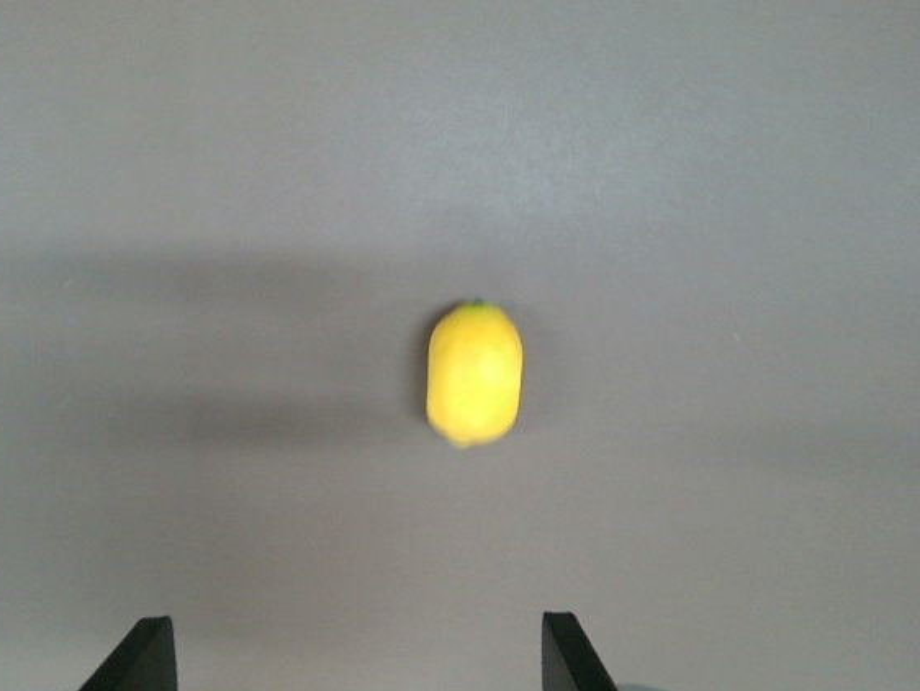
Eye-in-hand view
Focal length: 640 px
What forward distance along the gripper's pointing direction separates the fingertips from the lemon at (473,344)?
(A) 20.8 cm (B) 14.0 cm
(A) 20.8 cm
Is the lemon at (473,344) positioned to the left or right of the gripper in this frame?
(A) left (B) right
(B) right
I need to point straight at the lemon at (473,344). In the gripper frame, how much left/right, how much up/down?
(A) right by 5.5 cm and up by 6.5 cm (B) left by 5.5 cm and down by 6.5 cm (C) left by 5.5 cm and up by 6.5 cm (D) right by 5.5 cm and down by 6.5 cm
(A) right by 5.5 cm and up by 6.5 cm
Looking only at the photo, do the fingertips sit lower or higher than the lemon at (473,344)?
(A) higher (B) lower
(B) lower
